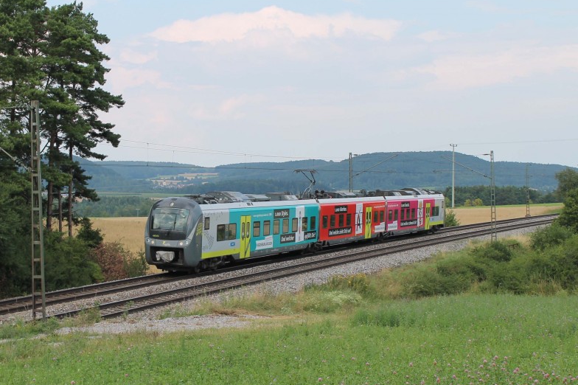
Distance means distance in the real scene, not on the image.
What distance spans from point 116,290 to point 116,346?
12335mm

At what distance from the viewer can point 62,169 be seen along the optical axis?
4203cm

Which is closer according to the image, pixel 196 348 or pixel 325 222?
pixel 196 348

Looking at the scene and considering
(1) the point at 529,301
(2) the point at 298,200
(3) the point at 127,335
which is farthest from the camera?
(2) the point at 298,200

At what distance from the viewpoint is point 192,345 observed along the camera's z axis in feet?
42.7

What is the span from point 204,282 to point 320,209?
42.2 ft

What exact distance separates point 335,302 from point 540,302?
6051mm

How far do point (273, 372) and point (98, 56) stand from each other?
36.4 meters

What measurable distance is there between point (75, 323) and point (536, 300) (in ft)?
44.3

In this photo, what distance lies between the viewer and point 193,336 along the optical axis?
1495cm

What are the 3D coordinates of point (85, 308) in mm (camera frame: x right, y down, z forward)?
(-6339, 3614, 21187)

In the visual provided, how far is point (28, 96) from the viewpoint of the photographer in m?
35.8

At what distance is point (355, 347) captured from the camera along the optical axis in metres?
12.4

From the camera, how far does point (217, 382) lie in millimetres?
9609

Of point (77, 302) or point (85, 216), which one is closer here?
point (77, 302)

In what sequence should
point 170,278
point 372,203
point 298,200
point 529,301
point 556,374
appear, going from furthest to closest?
point 372,203, point 298,200, point 170,278, point 529,301, point 556,374

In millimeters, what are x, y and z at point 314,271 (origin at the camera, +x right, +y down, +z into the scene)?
(1086, 3414, 30264)

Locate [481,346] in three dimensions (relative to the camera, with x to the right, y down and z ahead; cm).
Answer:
(330, 265, 1221)

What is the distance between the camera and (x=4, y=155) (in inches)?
1415

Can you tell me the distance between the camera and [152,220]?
96.2ft

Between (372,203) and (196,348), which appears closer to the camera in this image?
(196,348)

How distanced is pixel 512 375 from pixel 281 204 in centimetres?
2578

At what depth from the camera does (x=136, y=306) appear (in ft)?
71.1
